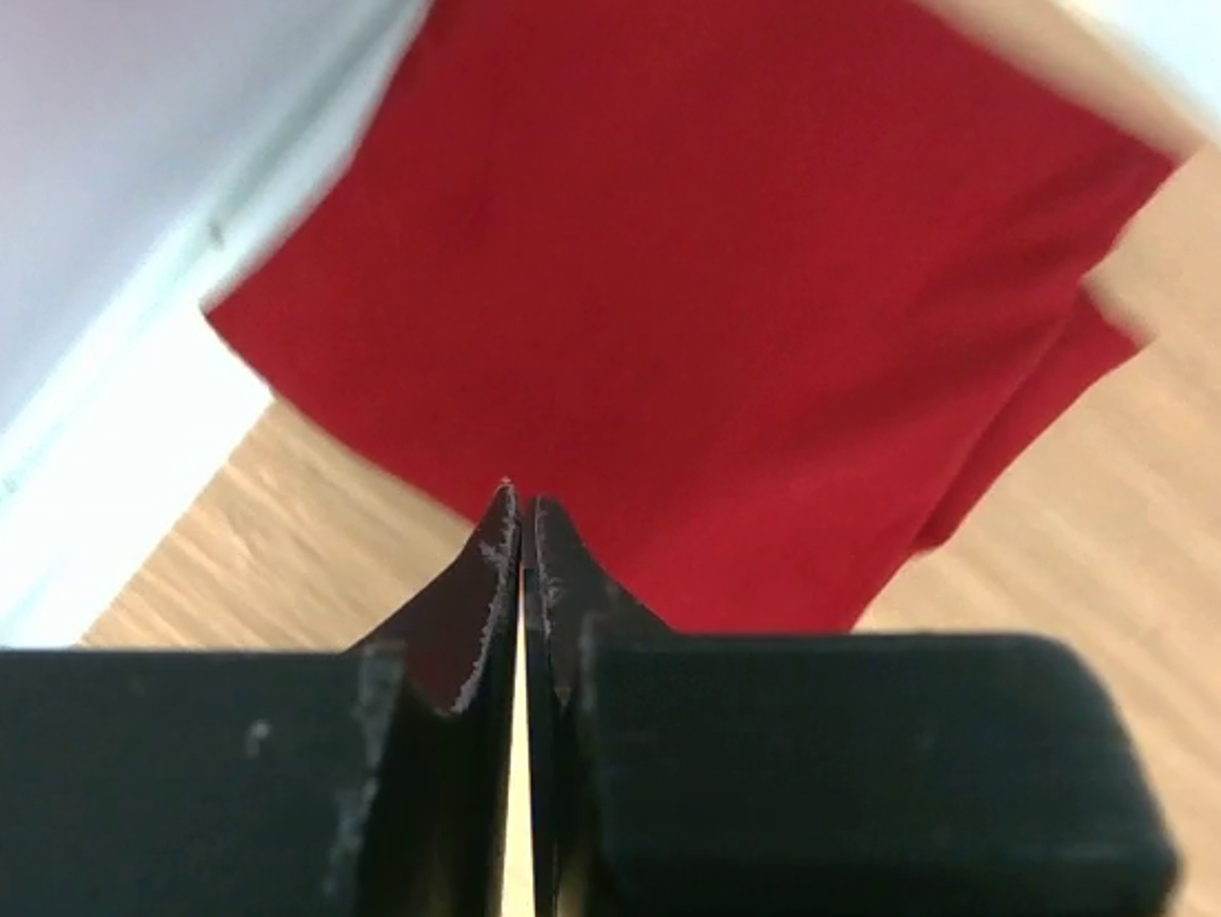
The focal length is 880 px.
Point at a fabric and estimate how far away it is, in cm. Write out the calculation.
Position in the image: (700, 247)
Opposite edges: (404, 61), (1012, 454)
Size in the image = √((1012 − 404)² + (454 − 61)²) = 724 px
Physical size ≈ 24.4 cm
Depth = focal length × physical size / size in the image = 880 × 24.4 / 724 = 29.7 cm
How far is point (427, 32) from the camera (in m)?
0.296
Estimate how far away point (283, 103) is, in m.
0.291
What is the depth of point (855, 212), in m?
0.294
